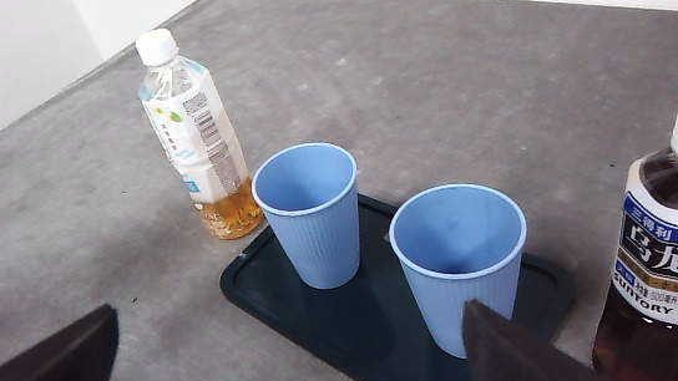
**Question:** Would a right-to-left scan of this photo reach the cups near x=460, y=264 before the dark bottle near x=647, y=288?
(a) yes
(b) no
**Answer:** b

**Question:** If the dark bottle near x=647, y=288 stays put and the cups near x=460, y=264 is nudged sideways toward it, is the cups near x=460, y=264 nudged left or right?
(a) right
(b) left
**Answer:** a

